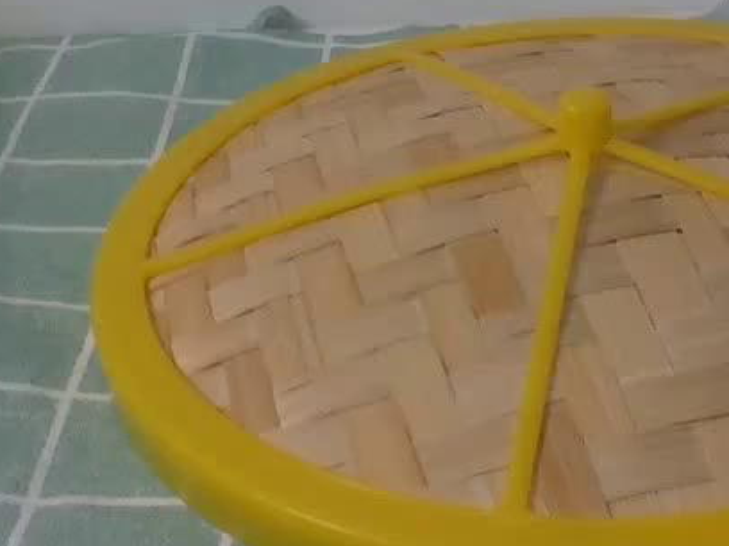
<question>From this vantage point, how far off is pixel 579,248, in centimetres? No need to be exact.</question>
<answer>Roughly 39cm.</answer>
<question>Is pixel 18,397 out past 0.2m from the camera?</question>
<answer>Yes.</answer>
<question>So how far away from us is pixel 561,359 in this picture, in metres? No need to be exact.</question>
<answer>I'd estimate 0.36m.</answer>
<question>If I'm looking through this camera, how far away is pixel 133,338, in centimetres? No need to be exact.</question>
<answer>The camera is 40cm from pixel 133,338.</answer>
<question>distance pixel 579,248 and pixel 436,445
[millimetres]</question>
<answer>It's about 67mm.</answer>
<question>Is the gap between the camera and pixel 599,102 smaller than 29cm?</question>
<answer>No.</answer>
